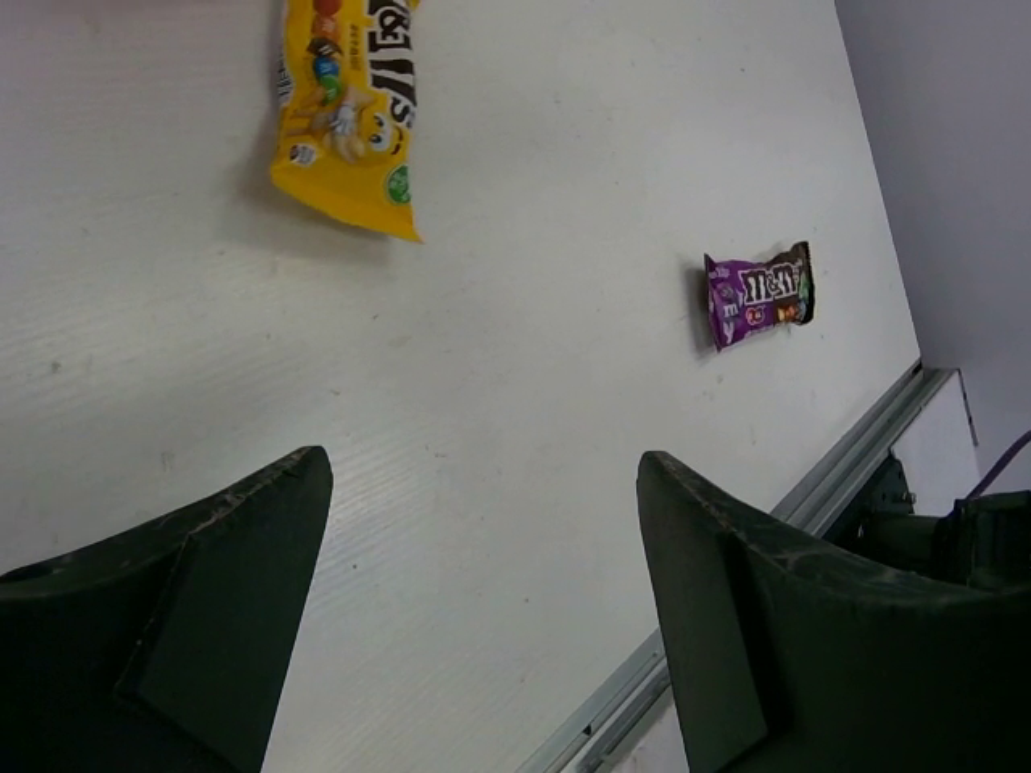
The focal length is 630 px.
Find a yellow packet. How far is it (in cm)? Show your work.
Location: (345, 87)
Edges: (281, 120), (413, 120)
Size in pixels = 413 - 281 = 132 px
Actual size ≈ 5.0 cm
Distance = focal length × actual size / size in pixels = 630 × 5.0 / 132 = 23.9 cm
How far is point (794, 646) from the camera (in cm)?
6.8
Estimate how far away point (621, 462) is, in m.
0.356
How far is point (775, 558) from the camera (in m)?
0.082
